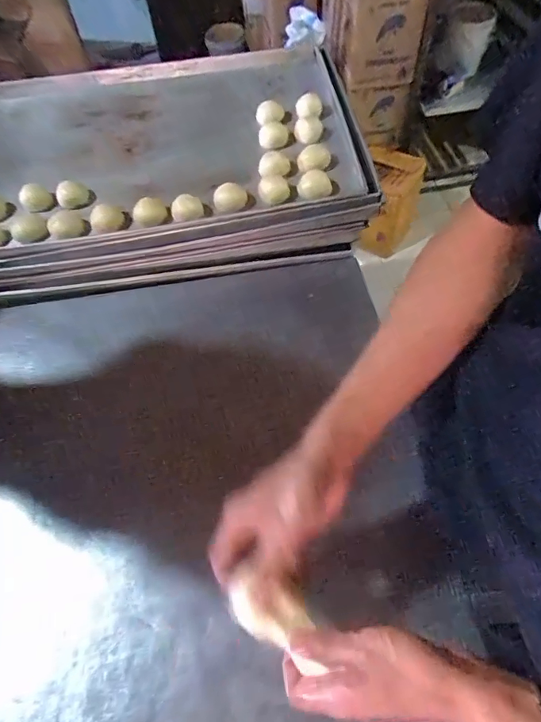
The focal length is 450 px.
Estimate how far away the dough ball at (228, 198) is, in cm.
68.9
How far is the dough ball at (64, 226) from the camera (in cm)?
67.9
